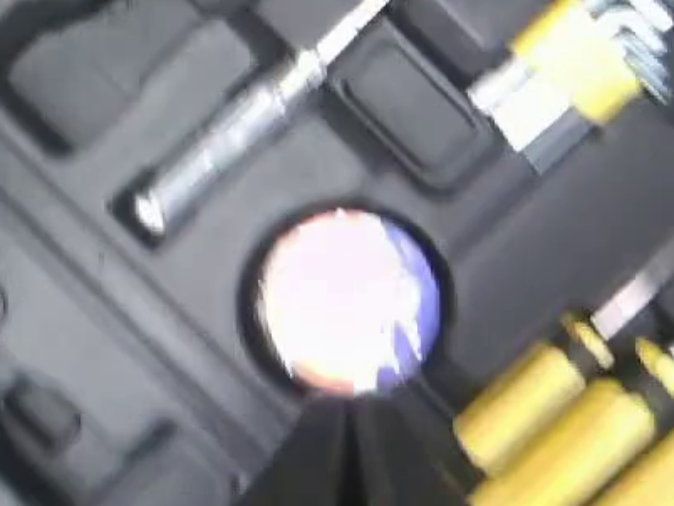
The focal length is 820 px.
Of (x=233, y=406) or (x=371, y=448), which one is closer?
(x=371, y=448)

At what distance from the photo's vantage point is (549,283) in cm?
24.4

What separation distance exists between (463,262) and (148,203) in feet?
0.31

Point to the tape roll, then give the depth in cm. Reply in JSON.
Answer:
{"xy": [347, 299], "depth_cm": 23.8}

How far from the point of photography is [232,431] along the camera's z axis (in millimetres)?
239

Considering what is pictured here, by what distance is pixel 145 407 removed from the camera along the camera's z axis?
238 mm

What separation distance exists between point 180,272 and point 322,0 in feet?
0.31

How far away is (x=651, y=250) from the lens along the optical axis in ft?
0.80

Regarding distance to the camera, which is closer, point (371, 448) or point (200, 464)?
point (371, 448)

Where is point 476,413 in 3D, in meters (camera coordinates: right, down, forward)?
(0.042, 0.048, 0.250)

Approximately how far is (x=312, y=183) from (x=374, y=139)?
25 millimetres

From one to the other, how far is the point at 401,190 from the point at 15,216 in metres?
0.11

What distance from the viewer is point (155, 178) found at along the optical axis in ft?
0.79

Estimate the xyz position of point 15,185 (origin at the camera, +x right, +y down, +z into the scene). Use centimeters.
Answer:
(-9.2, -2.0, 23.8)

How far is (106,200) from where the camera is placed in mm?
240

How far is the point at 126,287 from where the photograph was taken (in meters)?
0.24

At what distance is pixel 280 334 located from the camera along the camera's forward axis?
9.34 inches
